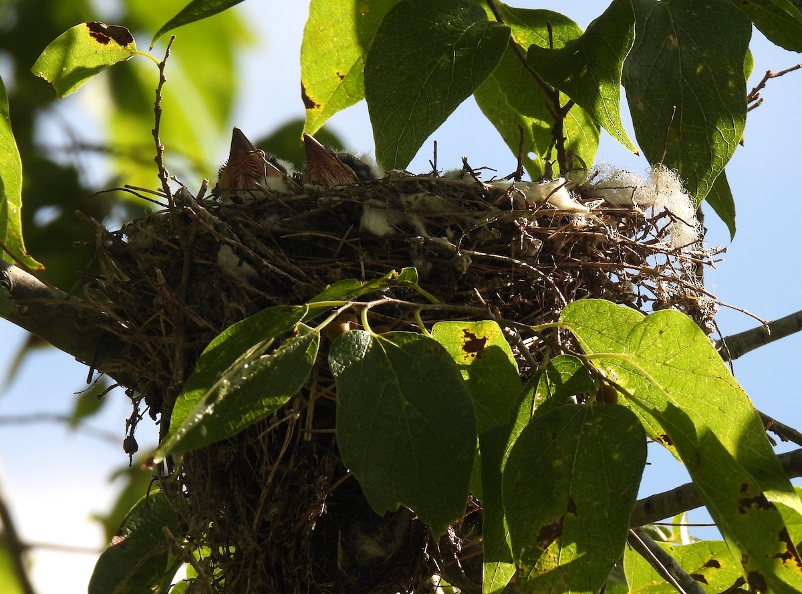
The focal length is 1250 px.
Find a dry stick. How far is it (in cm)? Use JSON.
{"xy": [157, 125], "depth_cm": 38.0}
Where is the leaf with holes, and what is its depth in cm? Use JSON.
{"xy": [83, 55], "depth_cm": 37.9}
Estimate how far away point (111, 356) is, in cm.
40.7
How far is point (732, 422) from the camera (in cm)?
29.8
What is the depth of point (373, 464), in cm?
28.0
